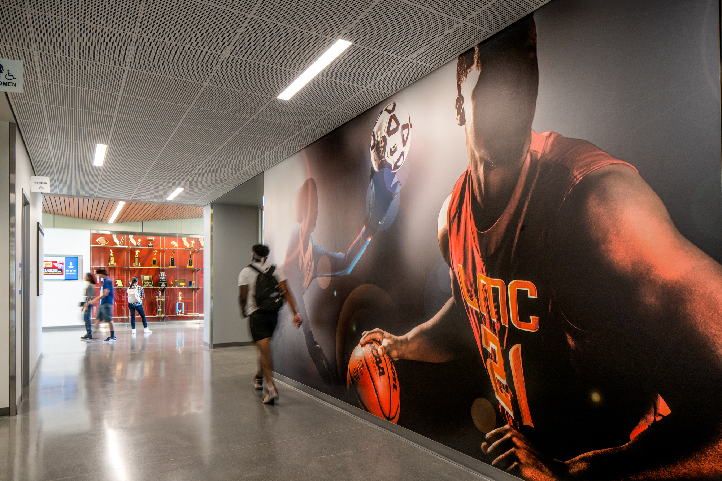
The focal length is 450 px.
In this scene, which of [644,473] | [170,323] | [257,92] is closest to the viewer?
[644,473]

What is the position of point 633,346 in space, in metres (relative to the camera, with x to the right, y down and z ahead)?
(1.39, 0.54, 2.30)

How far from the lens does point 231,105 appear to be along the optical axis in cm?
449

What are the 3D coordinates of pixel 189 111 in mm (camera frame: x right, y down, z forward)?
(-1771, -1330, 4633)

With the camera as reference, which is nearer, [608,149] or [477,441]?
[608,149]

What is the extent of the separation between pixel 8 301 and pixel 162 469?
288 cm

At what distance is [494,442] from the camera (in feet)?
10.0

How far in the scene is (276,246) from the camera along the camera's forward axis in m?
6.75

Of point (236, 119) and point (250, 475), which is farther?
point (236, 119)

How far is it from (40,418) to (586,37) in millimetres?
5663

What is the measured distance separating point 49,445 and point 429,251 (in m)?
3.49

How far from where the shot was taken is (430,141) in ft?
12.4

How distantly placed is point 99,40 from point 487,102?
9.29 feet

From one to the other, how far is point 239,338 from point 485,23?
27.2ft

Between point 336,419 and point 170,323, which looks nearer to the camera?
point 336,419

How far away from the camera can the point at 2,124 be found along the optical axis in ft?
15.5

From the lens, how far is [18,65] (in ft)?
10.9

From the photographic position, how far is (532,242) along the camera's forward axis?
9.36ft

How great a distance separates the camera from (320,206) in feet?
18.1

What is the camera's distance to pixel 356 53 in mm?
3523

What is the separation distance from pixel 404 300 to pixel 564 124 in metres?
1.96

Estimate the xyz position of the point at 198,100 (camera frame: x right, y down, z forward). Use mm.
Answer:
(-1577, -1358, 4363)

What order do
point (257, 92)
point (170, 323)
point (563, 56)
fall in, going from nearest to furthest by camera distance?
point (563, 56) < point (257, 92) < point (170, 323)
